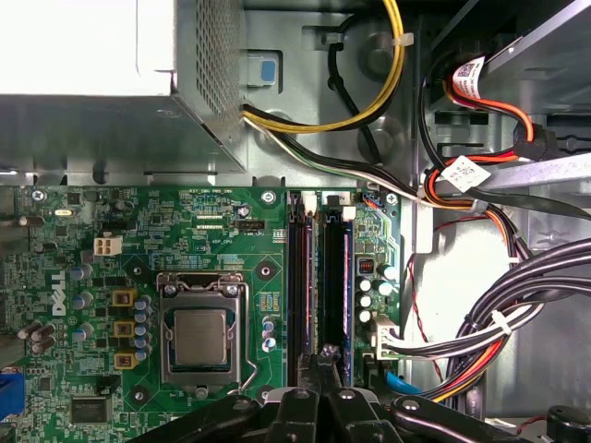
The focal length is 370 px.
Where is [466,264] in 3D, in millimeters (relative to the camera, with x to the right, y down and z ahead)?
(111, 24, 235)

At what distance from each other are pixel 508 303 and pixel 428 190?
2.65 inches

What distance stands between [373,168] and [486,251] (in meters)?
0.096

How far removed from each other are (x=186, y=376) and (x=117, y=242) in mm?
87

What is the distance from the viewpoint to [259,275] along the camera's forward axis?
0.709 ft

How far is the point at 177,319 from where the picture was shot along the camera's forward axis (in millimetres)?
209

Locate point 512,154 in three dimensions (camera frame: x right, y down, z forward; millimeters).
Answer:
(91, -30, 151)

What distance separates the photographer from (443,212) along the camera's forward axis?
0.231 meters

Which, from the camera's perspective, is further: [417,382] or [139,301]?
[417,382]

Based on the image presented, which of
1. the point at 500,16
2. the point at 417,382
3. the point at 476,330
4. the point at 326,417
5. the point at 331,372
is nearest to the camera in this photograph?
the point at 326,417

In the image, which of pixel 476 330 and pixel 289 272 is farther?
pixel 289 272

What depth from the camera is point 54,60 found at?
71 millimetres

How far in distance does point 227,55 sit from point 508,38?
112 millimetres

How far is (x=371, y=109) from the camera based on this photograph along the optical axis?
0.558 ft

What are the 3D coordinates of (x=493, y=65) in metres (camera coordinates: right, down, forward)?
(0.085, -0.068, 0.154)

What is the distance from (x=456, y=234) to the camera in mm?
234

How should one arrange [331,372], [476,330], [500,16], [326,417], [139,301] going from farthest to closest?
1. [139,301]
2. [476,330]
3. [500,16]
4. [331,372]
5. [326,417]

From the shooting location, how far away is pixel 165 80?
0.237 ft

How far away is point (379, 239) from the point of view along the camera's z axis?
218mm

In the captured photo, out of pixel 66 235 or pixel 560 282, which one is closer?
pixel 560 282

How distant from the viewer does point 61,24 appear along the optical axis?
7.1cm

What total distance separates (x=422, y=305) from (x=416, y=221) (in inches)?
2.13
